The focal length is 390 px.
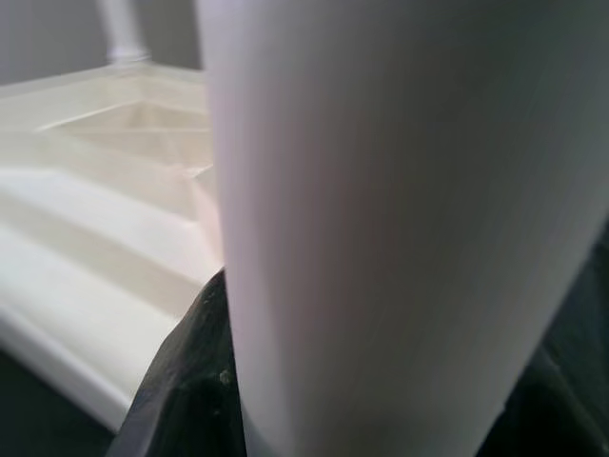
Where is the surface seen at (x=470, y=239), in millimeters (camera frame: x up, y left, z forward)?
(-2, -23, 52)

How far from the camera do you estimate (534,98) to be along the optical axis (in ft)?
0.148

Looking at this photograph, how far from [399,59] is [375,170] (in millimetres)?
13

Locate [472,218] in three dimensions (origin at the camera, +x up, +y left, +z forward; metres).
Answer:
(0.001, -0.022, 0.051)

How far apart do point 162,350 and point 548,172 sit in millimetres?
63

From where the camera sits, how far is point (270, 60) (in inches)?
1.83

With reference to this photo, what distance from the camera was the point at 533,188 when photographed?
0.050 m

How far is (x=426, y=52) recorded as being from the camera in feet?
0.144

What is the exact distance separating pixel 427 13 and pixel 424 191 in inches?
0.81

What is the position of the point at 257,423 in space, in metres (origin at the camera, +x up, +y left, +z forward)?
(-0.032, 0.008, 0.061)

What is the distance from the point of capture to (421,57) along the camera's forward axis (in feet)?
0.144

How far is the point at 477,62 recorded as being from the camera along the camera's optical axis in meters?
0.044

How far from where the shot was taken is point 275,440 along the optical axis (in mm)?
61

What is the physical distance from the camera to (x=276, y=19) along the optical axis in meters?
0.044

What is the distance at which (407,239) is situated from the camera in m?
0.053

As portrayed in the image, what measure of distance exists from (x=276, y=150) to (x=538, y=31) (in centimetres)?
3.3

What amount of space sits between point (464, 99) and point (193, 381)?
0.176ft
